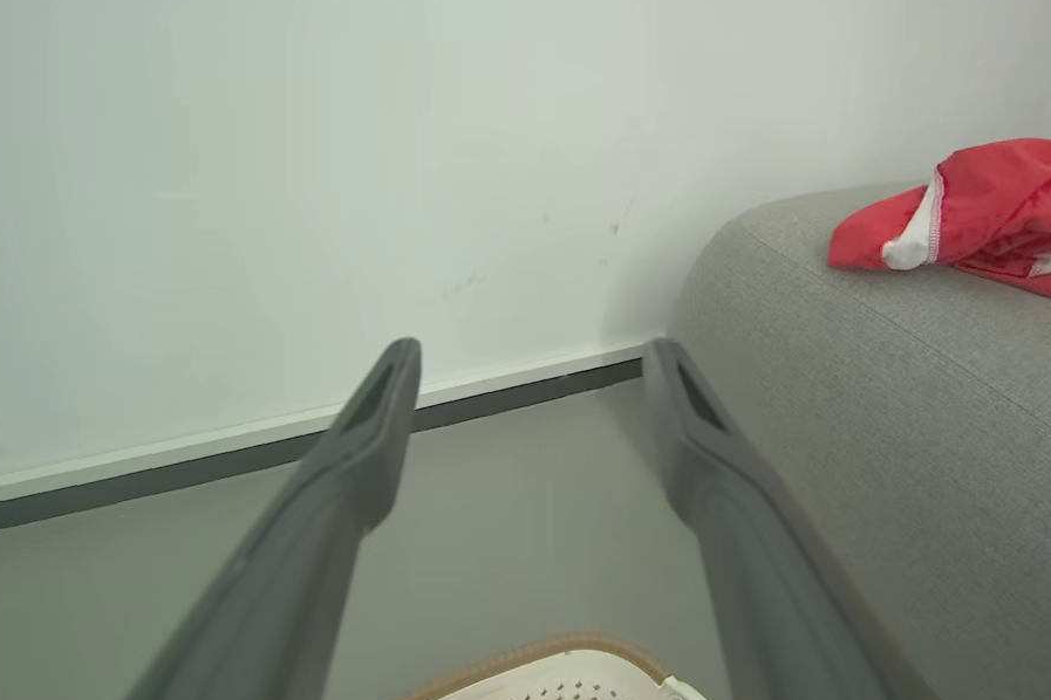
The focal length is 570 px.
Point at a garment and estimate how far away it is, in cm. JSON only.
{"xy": [1019, 214], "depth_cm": 39.5}
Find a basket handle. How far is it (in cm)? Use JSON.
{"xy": [686, 697], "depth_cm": 36.6}
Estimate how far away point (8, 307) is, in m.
0.47
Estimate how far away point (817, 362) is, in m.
0.48
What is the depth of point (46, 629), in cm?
49.0
